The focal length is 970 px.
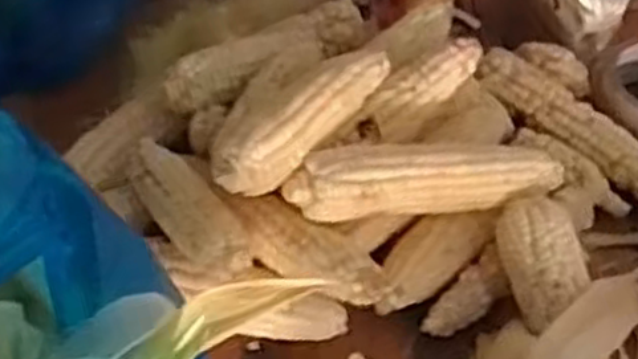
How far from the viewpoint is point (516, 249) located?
0.701 m

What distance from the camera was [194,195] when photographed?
68.5 centimetres

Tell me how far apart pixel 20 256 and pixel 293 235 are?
0.276m

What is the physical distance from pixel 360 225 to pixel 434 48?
0.598 ft

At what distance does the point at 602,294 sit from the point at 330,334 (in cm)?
18.8

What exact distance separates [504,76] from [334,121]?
21.8cm

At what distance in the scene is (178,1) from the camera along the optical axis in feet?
2.985

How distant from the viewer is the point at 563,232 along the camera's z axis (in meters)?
0.694

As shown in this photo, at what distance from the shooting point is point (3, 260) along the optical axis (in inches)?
16.63

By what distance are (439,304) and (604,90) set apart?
271 mm

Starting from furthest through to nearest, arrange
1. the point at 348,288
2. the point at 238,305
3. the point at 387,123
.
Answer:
the point at 387,123 > the point at 348,288 > the point at 238,305

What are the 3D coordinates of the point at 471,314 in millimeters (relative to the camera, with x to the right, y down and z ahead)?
(111, 98, 718)

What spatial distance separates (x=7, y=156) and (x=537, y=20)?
24.49 inches

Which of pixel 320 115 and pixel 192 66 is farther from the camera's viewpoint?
pixel 192 66

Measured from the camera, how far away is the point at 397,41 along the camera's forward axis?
802 mm

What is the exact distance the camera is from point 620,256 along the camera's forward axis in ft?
2.587

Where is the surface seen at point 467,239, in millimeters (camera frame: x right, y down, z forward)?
(110, 44, 730)

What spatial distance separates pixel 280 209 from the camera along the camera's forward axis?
2.242 feet

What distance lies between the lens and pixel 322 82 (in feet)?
2.268

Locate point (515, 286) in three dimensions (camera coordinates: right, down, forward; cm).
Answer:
(14.0, 7.7, 70.6)

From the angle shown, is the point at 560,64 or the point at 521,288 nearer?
the point at 521,288

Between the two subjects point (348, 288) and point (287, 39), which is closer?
point (348, 288)

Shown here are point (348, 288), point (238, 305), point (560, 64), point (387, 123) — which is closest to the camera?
point (238, 305)
